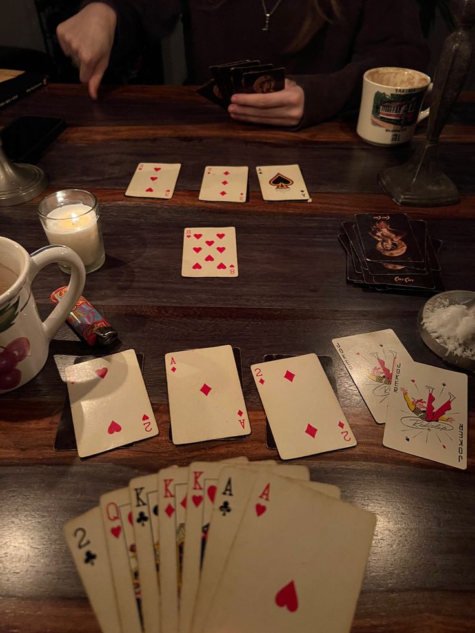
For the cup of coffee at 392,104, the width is 8 cm.
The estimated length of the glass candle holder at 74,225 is 7 cm.
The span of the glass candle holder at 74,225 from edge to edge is 5 cm.
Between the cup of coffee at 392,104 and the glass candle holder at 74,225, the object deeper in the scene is the cup of coffee.
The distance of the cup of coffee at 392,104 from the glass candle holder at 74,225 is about 37 cm.
